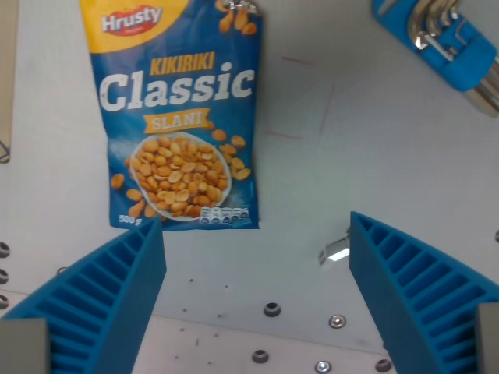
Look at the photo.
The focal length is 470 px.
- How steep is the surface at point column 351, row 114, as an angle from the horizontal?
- 0 deg
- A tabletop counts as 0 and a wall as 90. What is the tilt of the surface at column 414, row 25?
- 14 deg
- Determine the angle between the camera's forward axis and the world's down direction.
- 20 deg
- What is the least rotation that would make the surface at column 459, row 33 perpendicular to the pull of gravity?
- 17 deg
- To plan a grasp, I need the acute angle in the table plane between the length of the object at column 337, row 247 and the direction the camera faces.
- 55 deg
